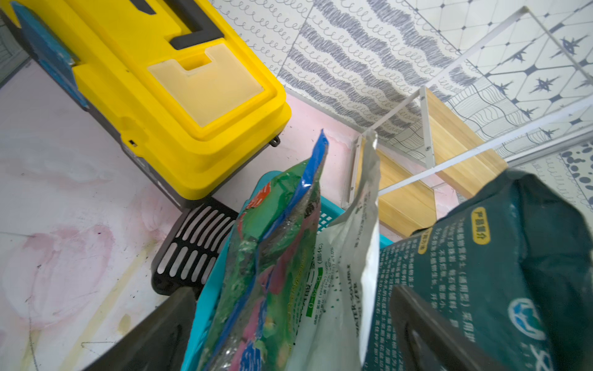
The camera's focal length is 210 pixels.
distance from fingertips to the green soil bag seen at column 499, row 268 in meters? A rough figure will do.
0.13 meters
